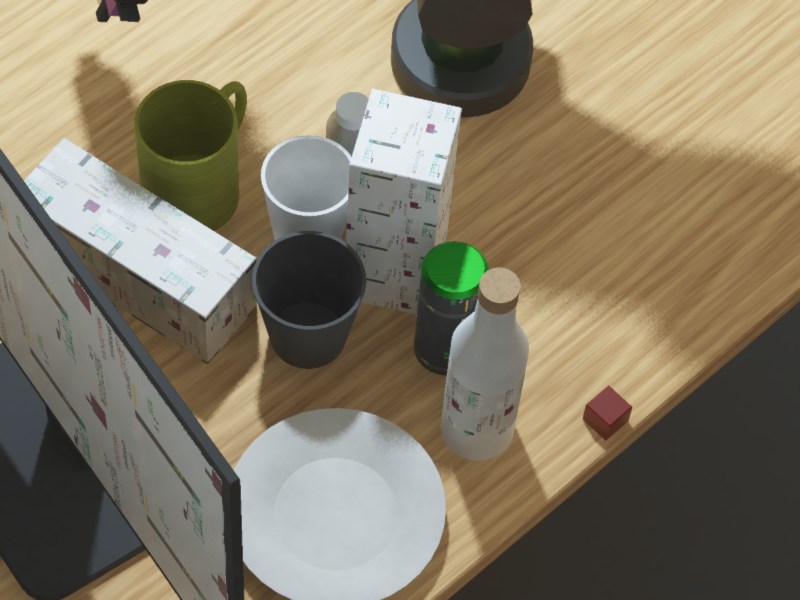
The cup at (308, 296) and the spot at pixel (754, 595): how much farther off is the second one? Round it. 2 feet
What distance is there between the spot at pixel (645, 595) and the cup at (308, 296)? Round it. 3 feet
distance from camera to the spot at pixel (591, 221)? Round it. 7 feet
